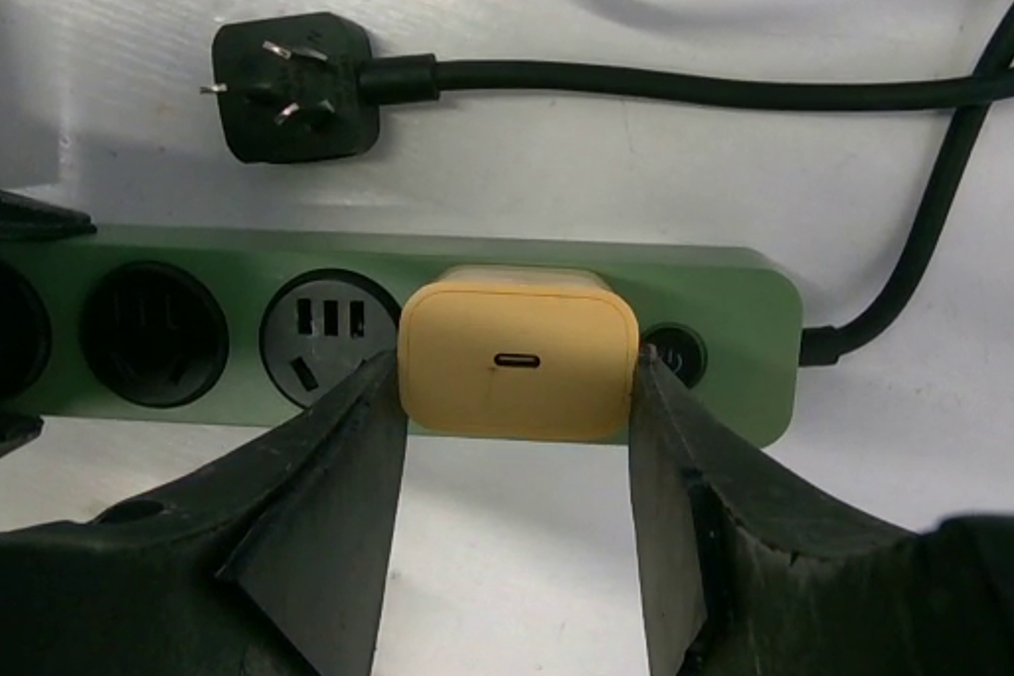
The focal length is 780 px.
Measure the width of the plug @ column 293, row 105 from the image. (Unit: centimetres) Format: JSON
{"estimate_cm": 3.4}
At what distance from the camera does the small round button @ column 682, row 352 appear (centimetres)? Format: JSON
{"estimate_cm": 18.3}
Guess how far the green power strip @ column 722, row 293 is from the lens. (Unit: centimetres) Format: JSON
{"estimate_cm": 18.1}
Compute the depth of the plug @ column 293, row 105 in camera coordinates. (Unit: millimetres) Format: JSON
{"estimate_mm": 182}
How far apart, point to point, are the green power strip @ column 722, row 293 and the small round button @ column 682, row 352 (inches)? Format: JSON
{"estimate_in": 0.7}
